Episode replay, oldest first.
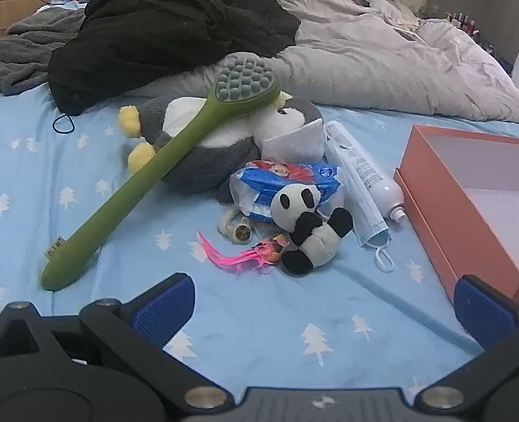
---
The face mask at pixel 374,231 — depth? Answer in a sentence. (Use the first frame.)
The range from the camera to the face mask at pixel 374,231 is 0.533 m.
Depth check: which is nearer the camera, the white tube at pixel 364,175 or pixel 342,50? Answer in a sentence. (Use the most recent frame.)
Comparing how far the white tube at pixel 364,175 and pixel 342,50 are from the camera, the nearer is the white tube at pixel 364,175.
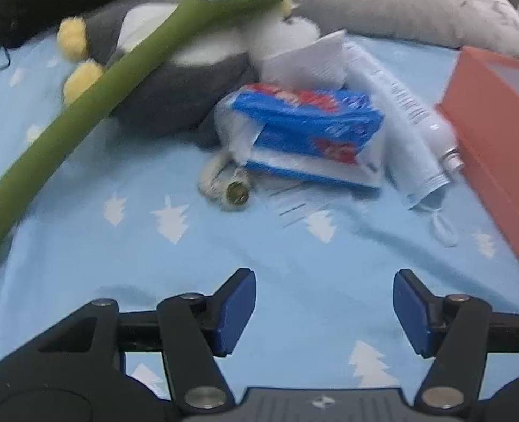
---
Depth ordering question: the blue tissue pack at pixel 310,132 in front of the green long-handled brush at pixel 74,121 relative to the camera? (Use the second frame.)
no
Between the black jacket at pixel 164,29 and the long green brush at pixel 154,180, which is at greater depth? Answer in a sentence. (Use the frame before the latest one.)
Between the black jacket at pixel 164,29 and the long green brush at pixel 154,180, the one lying at greater depth is the black jacket.
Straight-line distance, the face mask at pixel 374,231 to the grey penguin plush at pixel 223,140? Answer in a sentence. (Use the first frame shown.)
The grey penguin plush at pixel 223,140 lies at a distance from the face mask at pixel 374,231 of about 0.247 m.
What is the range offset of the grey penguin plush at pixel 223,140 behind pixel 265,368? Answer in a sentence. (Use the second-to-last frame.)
Along the optical axis, the grey penguin plush at pixel 223,140 is offset behind pixel 265,368 by 0.182 m.
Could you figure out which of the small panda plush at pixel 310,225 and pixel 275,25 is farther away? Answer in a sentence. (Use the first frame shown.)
Looking at the small panda plush at pixel 310,225 and pixel 275,25, the one further back is pixel 275,25.
